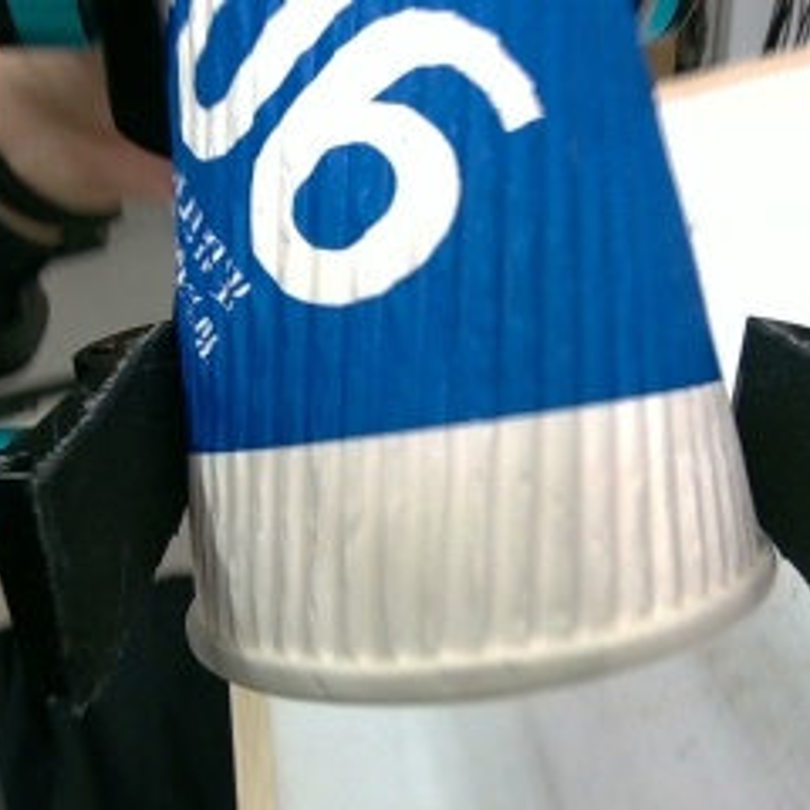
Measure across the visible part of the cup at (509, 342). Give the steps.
Physical span ≈ 6.0 cm
Edges: (185, 356), (711, 334)
Span in the image = √((711 − 185)² + (356 − 334)²) = 526 px
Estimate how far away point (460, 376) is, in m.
0.074
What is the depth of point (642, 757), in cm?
21.3
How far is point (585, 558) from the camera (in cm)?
8.3
